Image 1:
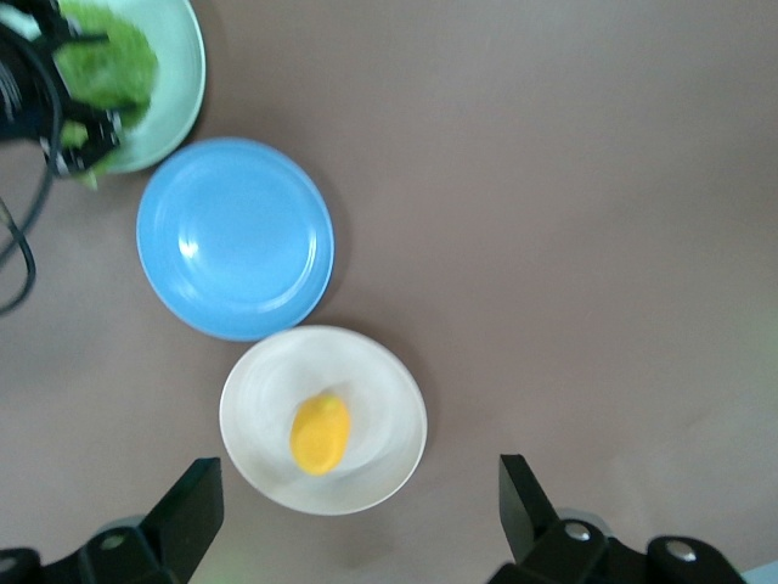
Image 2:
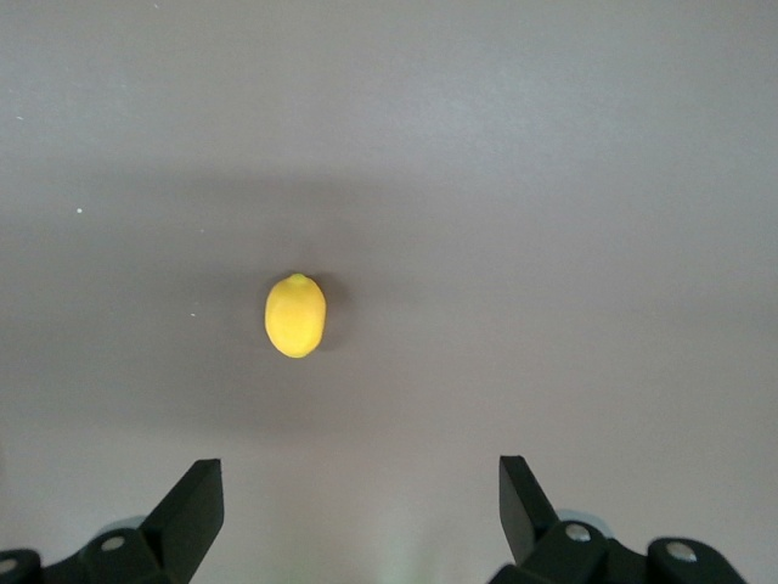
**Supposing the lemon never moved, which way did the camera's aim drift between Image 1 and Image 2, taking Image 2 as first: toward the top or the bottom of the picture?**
The top

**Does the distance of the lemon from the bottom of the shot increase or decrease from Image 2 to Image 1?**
Decrease

